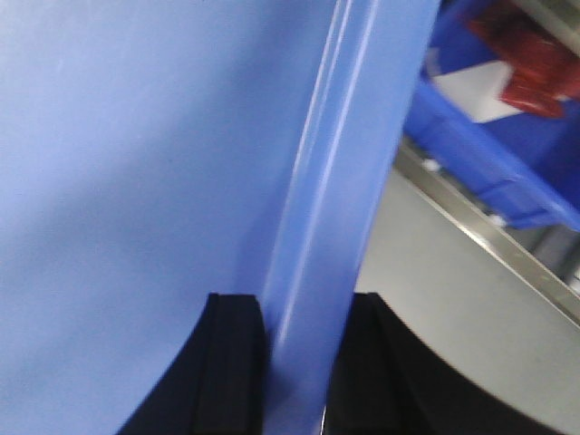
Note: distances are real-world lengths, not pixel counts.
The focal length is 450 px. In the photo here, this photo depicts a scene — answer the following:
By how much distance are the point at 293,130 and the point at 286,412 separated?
4.08 inches

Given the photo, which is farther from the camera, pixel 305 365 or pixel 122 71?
pixel 122 71

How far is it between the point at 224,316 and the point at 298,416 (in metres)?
0.03

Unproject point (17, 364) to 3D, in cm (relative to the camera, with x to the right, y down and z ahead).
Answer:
(-9.7, 5.7, 16.1)

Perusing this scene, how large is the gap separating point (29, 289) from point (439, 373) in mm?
149

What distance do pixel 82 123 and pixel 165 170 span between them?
0.116ft

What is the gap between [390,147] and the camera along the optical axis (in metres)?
0.11

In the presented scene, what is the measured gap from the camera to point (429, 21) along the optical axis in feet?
0.35

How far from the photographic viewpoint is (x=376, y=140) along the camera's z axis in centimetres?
10.6

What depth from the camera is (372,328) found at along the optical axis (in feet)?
0.32

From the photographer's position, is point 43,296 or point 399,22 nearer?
point 399,22

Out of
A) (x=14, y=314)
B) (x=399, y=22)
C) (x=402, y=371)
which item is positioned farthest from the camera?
(x=14, y=314)

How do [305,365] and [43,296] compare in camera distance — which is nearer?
[305,365]

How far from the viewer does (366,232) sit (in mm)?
106

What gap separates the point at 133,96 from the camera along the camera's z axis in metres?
0.17

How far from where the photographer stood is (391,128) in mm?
106

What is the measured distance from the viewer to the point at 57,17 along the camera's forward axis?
0.17 m

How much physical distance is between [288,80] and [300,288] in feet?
0.32

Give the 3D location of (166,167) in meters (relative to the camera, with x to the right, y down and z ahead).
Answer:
(-0.048, -0.014, 0.173)

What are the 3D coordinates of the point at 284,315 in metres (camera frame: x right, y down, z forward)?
(-0.001, 0.025, 0.100)

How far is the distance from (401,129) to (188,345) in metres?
0.07

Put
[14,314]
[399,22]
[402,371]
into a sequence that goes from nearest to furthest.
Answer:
[402,371] → [399,22] → [14,314]

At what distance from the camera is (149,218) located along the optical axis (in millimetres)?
172
